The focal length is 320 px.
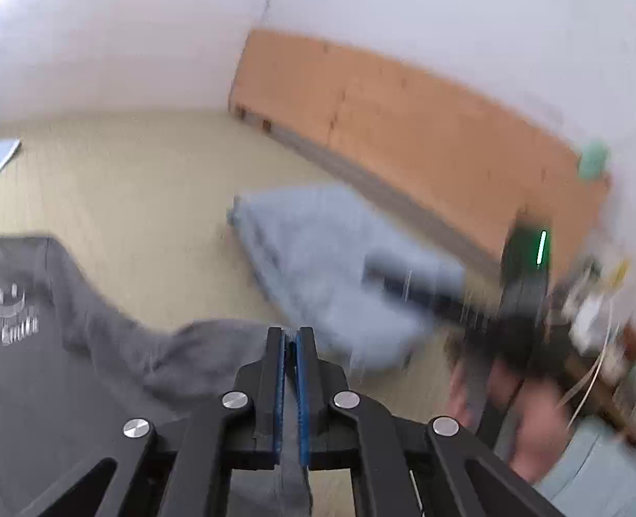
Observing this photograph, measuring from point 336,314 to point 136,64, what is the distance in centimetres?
119.3

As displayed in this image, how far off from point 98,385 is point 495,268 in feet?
3.082

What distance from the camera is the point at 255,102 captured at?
1.204 m

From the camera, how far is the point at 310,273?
43.3 centimetres

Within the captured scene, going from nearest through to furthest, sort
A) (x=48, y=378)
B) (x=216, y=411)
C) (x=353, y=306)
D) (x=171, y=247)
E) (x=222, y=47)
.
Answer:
(x=216, y=411), (x=48, y=378), (x=353, y=306), (x=171, y=247), (x=222, y=47)

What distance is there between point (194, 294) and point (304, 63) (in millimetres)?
982

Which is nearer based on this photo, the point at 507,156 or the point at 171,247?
the point at 171,247

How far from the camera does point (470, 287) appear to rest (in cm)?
74.6

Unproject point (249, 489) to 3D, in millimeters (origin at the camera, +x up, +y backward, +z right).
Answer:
(-225, -246, -60)

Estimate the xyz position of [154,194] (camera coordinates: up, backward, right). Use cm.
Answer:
(13.7, -60.4, -34.3)

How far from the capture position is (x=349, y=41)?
95.7 centimetres

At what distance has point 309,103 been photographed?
3.437ft

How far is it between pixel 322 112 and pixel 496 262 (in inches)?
29.27

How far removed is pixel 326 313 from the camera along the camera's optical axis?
38.3 centimetres

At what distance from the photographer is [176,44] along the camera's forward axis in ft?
3.172

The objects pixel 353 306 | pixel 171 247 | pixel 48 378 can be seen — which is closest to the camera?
pixel 48 378

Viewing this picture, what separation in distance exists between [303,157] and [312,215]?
0.663 metres

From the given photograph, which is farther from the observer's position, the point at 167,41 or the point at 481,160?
the point at 167,41

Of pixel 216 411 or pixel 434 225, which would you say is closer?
pixel 216 411

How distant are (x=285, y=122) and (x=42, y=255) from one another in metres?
0.976

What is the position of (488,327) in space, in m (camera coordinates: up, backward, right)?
(-0.050, -0.205, 0.125)

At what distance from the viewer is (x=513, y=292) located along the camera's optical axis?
208 millimetres

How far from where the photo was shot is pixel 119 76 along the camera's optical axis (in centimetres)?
88.5
